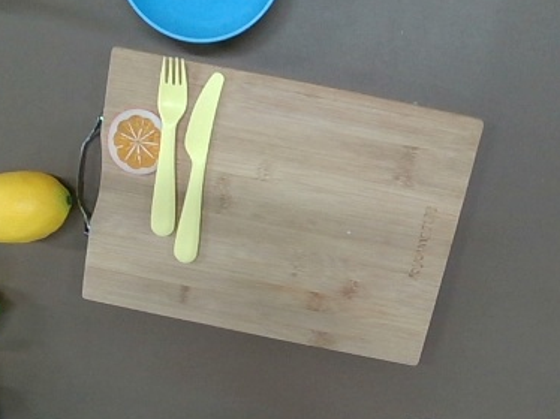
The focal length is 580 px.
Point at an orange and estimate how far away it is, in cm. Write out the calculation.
Pixel: (137, 126)
Opposite edges: (134, 109), (134, 172)
Apparent size = 172 - 109 = 63 px
Real size ≈ 5.5 cm
Depth = focal length · real size / apparent size = 580 · 5.5 / 63 = 50.6 cm
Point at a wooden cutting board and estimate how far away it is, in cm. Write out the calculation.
Pixel: (336, 186)
Opposite edges: (102, 172), (452, 243)
Apparent size = √((452 - 102)² + (243 - 172)²) = 357 px
Real size ≈ 32.2 cm
Depth = focal length · real size / apparent size = 580 · 32.2 / 357 = 52.3 cm
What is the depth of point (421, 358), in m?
0.56
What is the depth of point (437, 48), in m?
0.50
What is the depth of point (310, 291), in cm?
54.2
